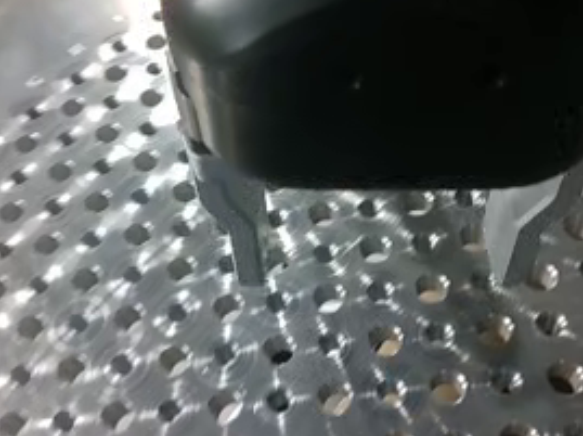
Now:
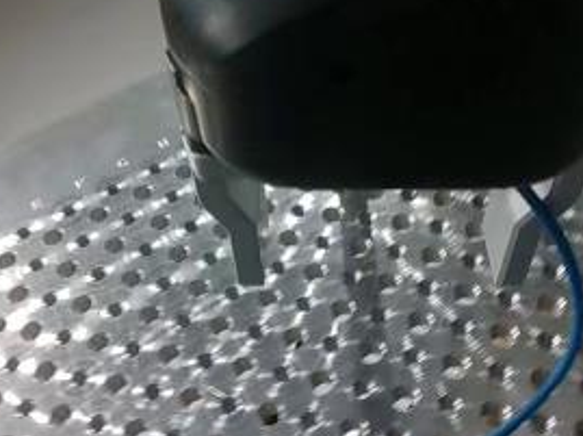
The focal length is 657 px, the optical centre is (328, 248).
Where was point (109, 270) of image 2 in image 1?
[65, 199]
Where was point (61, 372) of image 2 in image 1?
[47, 325]
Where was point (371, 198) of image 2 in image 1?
hidden
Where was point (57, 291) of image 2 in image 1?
[7, 239]
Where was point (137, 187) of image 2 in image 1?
[66, 102]
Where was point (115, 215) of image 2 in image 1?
[51, 139]
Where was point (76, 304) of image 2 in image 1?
[38, 247]
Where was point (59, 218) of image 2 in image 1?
out of view
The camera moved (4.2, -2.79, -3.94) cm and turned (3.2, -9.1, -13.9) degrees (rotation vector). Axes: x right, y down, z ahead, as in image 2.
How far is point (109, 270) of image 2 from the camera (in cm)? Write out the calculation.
Match in image 1: (65, 199)
Lens distortion: small
With the camera's turn undone = (65, 199) rotated by (-3.2, 9.1, 13.9) degrees = (194, 191)
Parallax in x = 194 - 109 = 85 px
Pixels from centre = 194 - 328 = -134 px
Depth = (focal length × move right - pixels from centre × move ahead) / parallax = (657 × 4.2 - (-134) × (-3.94)) / 85 = (2759.4 - 527.96) / 85 = 2231.44 / 85 = 26.3 cm
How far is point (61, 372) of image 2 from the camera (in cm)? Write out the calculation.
Match in image 1: (47, 325)
Lens distortion: small
With the camera's turn undone = (47, 325) rotated by (-3.2, 9.1, 13.9) degrees = (148, 303)
Parallax in x = 148 - 61 = 87 px
Pixels from centre = 148 - 328 = -180 px
Depth = (focal length × move right - pixels from centre × move ahead) / parallax = (657 × 4.2 - (-180) × (-3.94)) / 87 = (2759.4 - 709.2) / 87 = 2050.2 / 87 = 23.6 cm
